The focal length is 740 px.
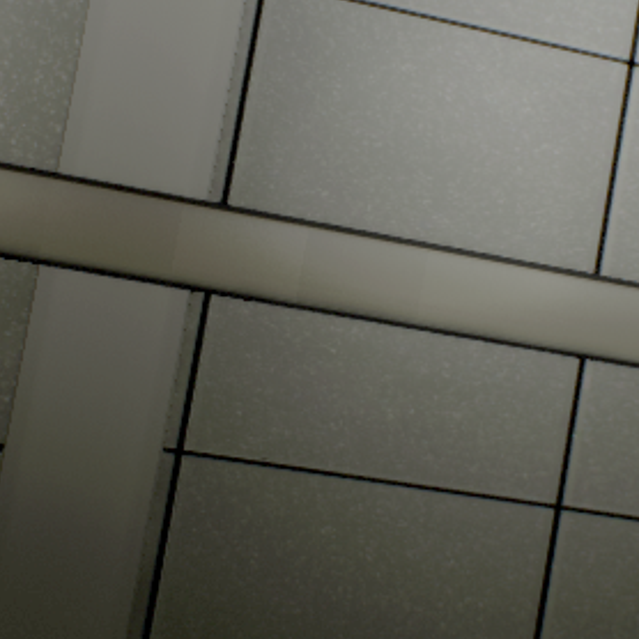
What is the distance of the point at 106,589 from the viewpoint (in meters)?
1.48

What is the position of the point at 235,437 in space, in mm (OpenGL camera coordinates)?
(-171, -233, -1518)

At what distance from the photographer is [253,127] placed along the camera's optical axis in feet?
4.84

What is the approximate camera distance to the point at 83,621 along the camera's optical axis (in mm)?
1482

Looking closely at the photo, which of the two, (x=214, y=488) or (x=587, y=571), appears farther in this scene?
(x=587, y=571)

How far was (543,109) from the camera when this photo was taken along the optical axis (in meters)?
1.55

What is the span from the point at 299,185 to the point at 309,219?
73mm

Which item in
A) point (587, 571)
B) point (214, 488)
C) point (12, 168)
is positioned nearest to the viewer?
point (12, 168)

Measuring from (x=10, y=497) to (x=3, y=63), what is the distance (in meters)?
0.85

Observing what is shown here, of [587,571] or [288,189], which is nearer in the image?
[288,189]

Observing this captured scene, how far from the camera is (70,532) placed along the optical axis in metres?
1.46

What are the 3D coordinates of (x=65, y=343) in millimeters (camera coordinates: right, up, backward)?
(-495, -41, -1434)

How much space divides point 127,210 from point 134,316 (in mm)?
208

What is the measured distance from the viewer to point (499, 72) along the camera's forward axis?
153 centimetres

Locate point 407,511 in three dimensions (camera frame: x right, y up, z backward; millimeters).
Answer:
(184, -393, -1579)

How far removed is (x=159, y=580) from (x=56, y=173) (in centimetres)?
83

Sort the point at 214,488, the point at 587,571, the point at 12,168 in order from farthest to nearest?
the point at 587,571 → the point at 214,488 → the point at 12,168

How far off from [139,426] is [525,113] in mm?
1031

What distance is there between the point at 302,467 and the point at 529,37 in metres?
1.03

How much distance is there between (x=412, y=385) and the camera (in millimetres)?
1561

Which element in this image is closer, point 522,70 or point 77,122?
point 77,122

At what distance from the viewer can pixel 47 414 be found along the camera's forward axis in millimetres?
1441

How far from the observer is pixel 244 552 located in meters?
1.54
